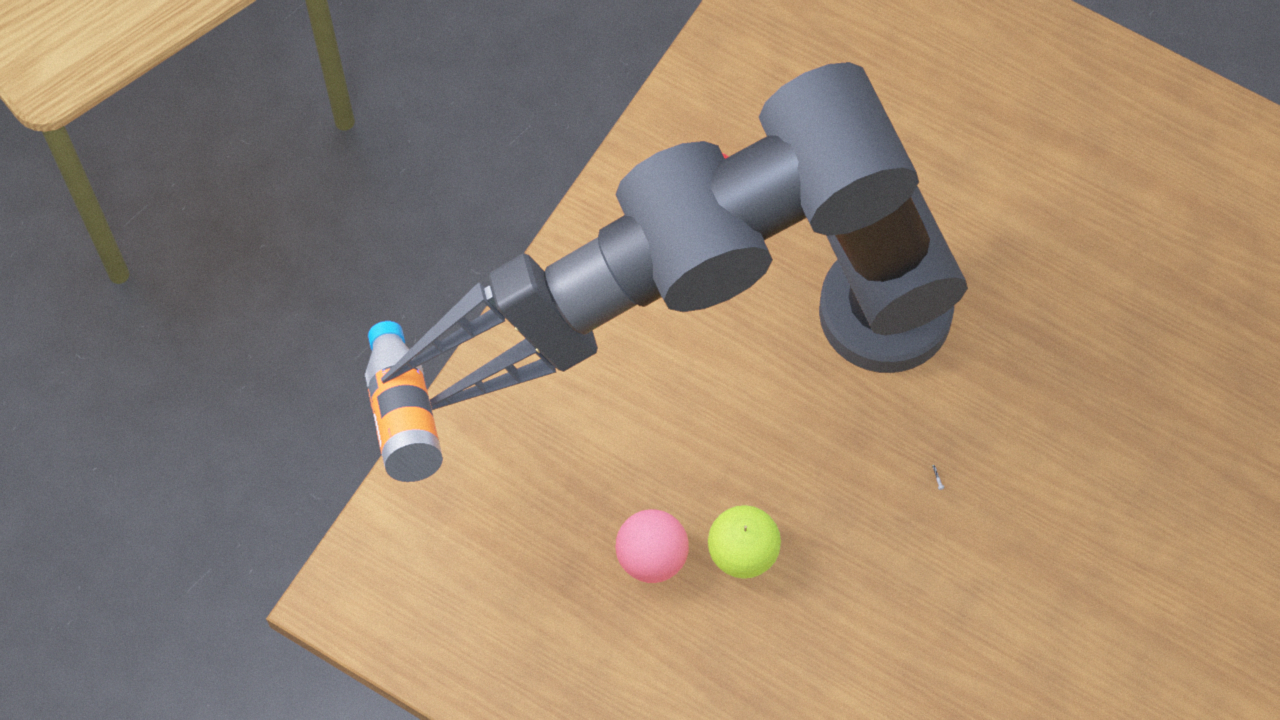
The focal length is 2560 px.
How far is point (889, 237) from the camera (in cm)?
220.2
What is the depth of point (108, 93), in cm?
310.3
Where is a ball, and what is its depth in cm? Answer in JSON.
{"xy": [652, 546], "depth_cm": 229.7}
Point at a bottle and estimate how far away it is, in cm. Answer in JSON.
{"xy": [401, 409], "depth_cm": 214.1}
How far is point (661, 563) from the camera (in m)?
2.301
